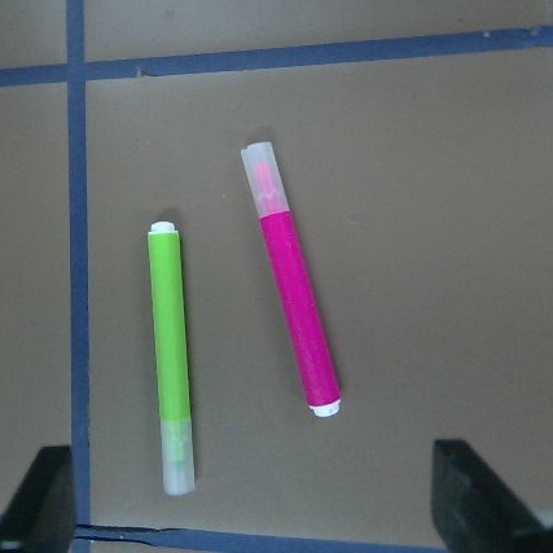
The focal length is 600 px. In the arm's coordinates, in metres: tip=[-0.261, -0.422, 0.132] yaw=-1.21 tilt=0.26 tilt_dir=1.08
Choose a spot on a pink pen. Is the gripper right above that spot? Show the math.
Pink pen: at (319, 377)
Going straight down, the gripper lands at: (280, 382)
Error right in the image: about 0.018 m
Error up in the image: about 0.005 m
Image right, in the arm's axes = (cos(yaw), sin(yaw)) = (cos(-1.21), sin(-1.21)) = (0.353, -0.936)
Image up, in the arm's axes = (-sin(yaw), cos(yaw)) = (0.936, 0.353)
Move = error right * image right + error up * image up = 0.018 * (0.353, -0.936) + 0.005 * (0.936, 0.353) = (0.011, -0.015) m
Target = tip + move = (-0.261, -0.422) + (0.011, -0.015) = (-0.250, -0.437) m
Distance to move = sqrt(0.011^2 + (-0.015)^2) = 0.019 m
Lined up (within 0.02 m)? 0.019 < 0.02, so yes
